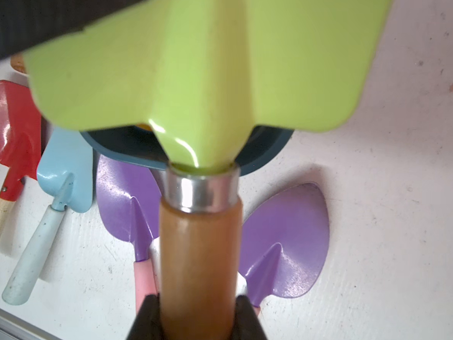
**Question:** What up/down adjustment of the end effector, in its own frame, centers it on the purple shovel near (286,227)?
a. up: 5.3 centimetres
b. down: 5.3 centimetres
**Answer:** b

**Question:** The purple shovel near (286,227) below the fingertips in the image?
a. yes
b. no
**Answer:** b

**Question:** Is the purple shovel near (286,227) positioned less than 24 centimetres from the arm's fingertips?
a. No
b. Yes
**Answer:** b

